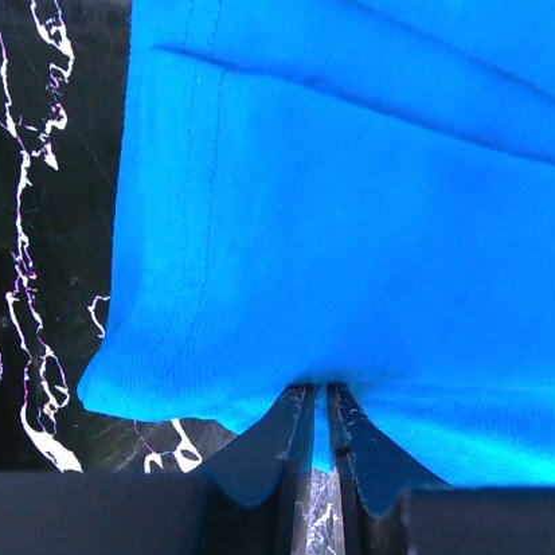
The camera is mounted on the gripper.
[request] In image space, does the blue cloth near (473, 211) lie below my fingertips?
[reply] no
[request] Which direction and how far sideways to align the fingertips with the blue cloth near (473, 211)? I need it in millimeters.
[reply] 35 millimeters right
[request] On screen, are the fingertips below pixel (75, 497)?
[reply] no
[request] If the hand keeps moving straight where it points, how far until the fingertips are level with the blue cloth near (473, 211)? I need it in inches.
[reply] about 0.6 inches
